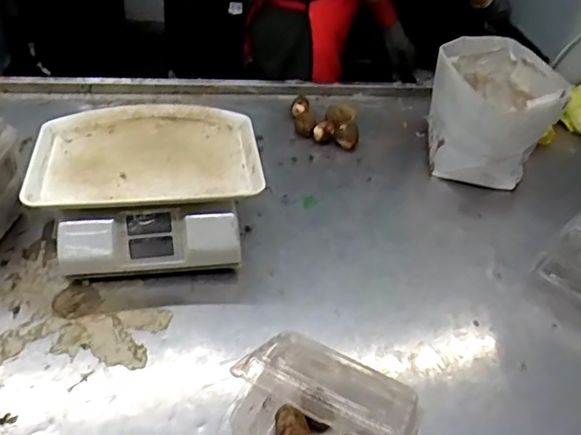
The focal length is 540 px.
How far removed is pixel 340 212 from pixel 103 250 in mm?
389

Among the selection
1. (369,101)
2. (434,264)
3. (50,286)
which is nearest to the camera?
(50,286)

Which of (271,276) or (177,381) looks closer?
(177,381)

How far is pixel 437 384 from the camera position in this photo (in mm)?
640

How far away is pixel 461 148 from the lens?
37.22 inches

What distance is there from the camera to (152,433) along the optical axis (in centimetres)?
56.5

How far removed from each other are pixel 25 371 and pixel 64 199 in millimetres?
207

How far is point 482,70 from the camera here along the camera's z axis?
3.559 ft

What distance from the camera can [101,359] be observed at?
2.077ft

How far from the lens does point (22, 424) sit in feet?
1.851

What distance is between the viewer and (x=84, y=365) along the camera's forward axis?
62.5 cm

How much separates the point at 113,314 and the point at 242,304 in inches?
6.52

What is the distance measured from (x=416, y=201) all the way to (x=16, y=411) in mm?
665

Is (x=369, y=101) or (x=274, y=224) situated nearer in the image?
(x=274, y=224)

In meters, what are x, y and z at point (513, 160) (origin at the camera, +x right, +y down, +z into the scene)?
(0.380, -0.096, 0.935)

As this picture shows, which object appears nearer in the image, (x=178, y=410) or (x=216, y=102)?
(x=178, y=410)

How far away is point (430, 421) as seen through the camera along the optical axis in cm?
59.8

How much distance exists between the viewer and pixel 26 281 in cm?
71.4

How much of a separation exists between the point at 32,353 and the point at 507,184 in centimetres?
79.6

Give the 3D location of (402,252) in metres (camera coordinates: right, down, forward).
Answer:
(0.170, 0.054, 0.828)

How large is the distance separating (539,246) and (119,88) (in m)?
0.836

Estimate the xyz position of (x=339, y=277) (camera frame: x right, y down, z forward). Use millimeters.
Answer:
(69, 85, 774)

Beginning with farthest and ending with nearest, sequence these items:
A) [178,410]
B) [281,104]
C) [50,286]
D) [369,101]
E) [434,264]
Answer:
[369,101] > [281,104] > [434,264] > [50,286] > [178,410]
